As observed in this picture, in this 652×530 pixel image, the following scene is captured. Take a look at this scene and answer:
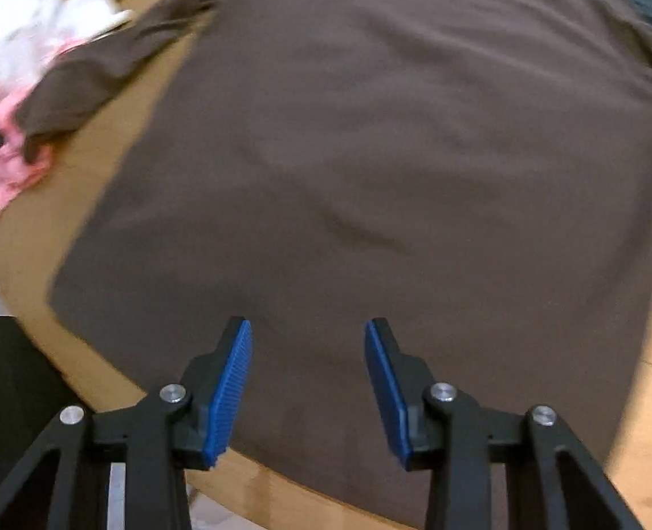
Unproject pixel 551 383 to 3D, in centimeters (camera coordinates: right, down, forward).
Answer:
(13.2, 7.2, 17.0)

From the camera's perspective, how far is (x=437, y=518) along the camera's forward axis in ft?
0.158

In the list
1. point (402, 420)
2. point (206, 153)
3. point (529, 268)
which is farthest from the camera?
point (206, 153)

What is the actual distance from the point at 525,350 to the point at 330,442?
125 mm

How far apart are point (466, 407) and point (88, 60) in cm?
40.6

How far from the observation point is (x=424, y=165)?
21.1cm

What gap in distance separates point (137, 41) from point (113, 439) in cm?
37.4

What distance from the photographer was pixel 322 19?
254 millimetres

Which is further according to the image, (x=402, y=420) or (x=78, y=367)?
(x=78, y=367)

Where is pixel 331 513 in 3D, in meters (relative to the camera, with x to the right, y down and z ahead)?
(0.006, 0.156, 0.182)

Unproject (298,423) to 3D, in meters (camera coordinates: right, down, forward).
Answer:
(-0.015, 0.095, 0.197)

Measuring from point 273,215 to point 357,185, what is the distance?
57mm

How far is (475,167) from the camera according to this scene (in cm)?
20.4

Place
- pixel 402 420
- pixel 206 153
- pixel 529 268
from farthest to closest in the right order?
pixel 206 153
pixel 529 268
pixel 402 420

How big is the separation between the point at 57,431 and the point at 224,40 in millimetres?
331

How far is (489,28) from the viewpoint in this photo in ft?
0.723

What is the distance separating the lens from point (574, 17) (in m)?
0.208

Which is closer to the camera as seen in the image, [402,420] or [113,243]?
[402,420]

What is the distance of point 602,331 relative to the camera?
6.56 inches

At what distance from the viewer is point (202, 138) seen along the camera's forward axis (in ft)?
0.837

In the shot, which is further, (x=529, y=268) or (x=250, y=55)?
(x=250, y=55)

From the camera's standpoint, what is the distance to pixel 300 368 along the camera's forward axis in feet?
0.661

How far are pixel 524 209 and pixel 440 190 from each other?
56 millimetres
